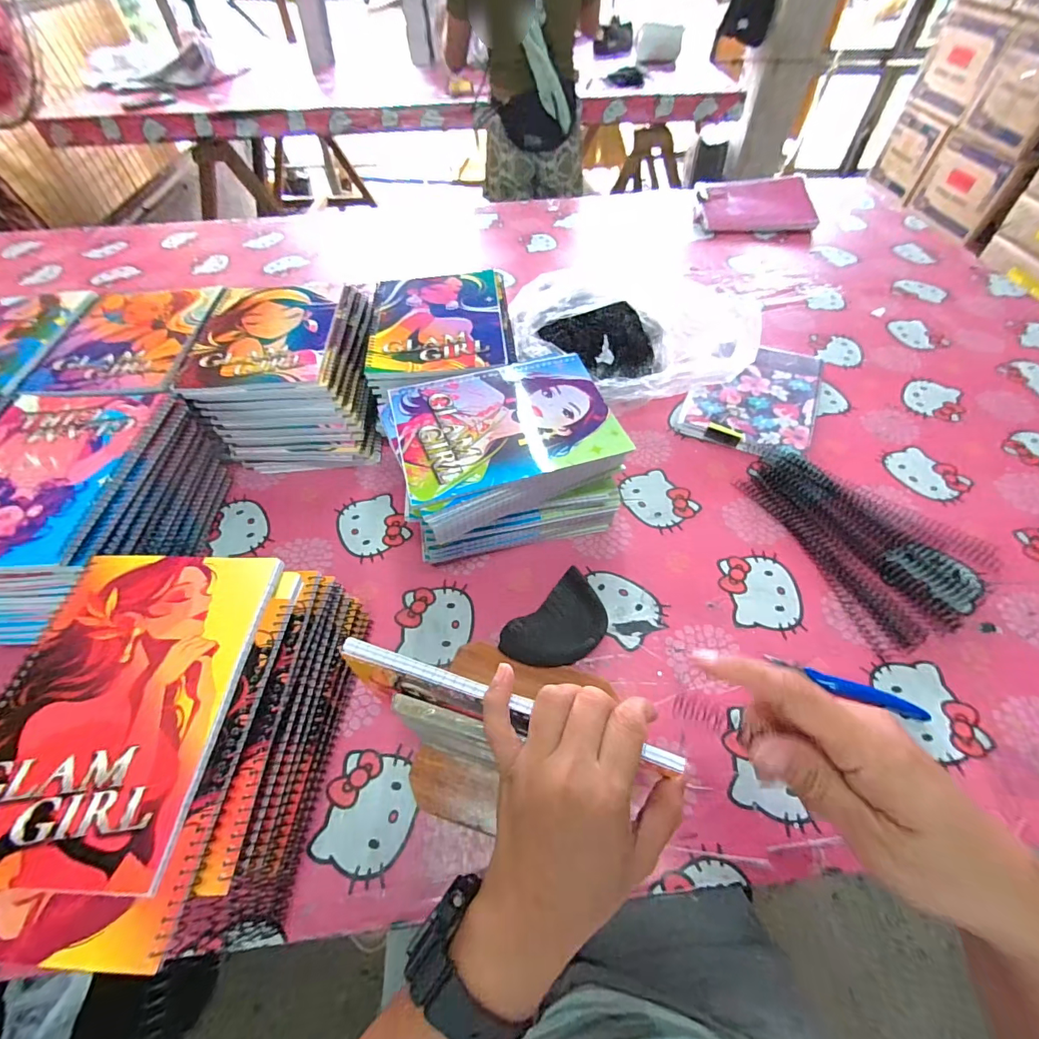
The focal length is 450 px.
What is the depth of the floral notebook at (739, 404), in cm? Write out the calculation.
Opposite edges: (671, 413), (816, 413)
True size ≈ 19.5 cm
Size in pixels = 816 − 671 = 145 px
Distance from the camera = focal length × true size ÷ size in pixels = 450 × 19.5 ÷ 145 = 60.5 cm
